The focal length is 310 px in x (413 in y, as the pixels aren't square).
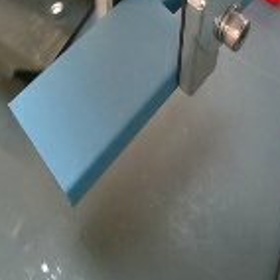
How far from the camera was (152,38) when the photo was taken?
0.13 m

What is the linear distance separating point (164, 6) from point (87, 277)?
0.452ft

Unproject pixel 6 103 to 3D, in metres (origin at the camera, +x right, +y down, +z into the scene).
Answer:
(-0.108, -0.022, 0.249)

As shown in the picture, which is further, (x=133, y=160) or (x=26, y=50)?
(x=26, y=50)

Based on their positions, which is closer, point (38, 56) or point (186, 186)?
point (186, 186)

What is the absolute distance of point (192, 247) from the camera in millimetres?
215

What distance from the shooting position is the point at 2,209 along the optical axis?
219mm

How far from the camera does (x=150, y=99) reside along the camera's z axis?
12.5 centimetres

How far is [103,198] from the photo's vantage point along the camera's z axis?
0.23 meters

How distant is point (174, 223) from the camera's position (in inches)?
8.65

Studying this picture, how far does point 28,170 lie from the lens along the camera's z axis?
0.754 ft

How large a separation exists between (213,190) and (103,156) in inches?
5.26

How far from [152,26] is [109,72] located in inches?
1.04

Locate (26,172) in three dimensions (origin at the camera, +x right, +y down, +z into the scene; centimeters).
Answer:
(-8.3, 1.8, 22.9)

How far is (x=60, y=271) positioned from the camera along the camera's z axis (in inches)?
8.12

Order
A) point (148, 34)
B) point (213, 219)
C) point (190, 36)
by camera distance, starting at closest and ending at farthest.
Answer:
1. point (190, 36)
2. point (148, 34)
3. point (213, 219)

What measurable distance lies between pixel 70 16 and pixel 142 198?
143 mm
